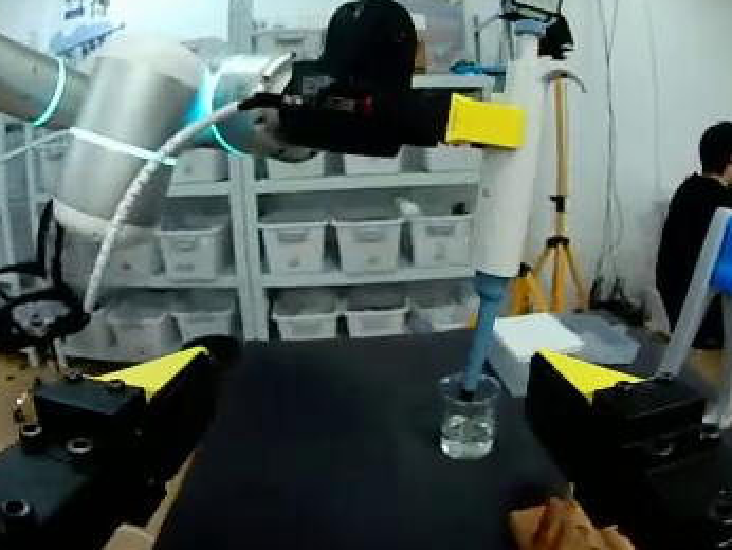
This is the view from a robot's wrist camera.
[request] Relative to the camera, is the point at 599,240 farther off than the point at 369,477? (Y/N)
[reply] Y.
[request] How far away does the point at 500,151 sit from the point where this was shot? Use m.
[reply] 0.22 meters.
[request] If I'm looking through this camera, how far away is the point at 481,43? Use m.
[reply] 2.11 meters.
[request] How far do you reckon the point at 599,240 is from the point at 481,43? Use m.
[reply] 1.38 meters.
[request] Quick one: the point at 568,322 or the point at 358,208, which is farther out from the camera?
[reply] The point at 358,208.
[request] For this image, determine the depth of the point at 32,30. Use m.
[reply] 1.98 meters.
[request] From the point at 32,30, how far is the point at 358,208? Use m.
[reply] 2.47 meters.
